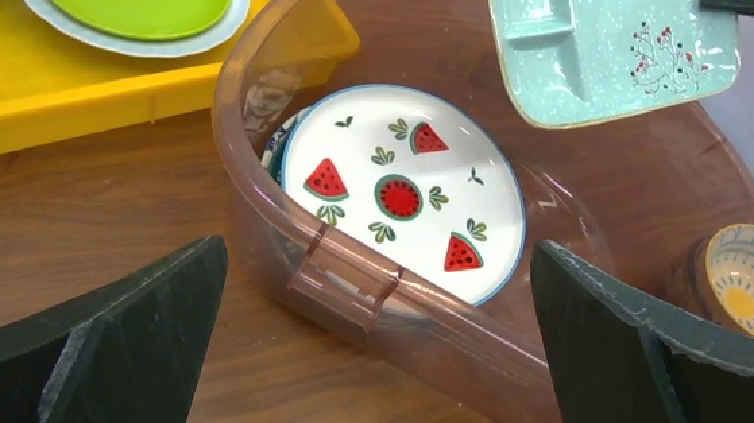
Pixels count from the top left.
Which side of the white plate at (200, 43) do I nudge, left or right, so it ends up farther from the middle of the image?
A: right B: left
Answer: A
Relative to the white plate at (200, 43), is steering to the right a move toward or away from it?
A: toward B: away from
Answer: B
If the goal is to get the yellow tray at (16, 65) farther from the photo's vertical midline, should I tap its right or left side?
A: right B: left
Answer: A
